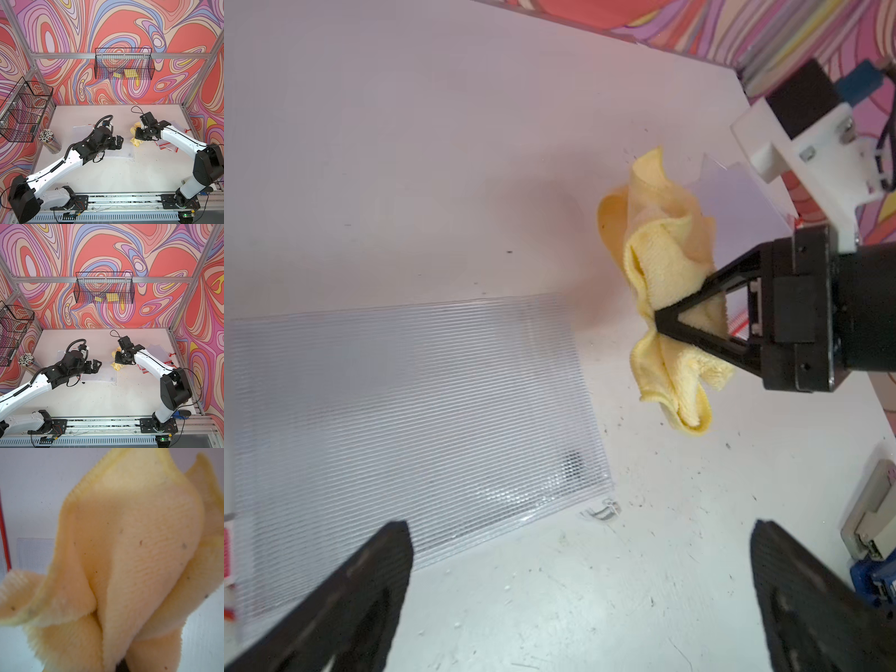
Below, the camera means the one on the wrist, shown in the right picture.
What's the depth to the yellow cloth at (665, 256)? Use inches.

8.2 inches

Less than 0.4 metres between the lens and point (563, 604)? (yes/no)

yes

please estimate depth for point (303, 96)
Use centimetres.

31.4 centimetres

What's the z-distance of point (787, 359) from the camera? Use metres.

0.166 metres

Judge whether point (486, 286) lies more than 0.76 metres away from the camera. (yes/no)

no

